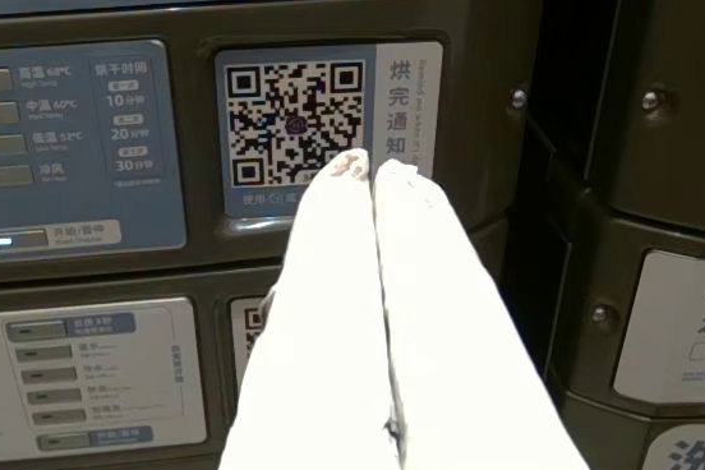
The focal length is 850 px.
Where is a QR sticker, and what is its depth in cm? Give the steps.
Location: (296, 106)
Edges: (229, 125), (363, 122)
Span in pixels = √((363 - 229)² + (125 - 122)²) = 134 px
Real span ≈ 6.1 cm
Depth = focal length · real span / span in pixels = 850 · 6.1 / 134 = 38.7 cm
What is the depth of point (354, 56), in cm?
36.8
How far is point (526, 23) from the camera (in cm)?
39.0
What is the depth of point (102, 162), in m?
0.376
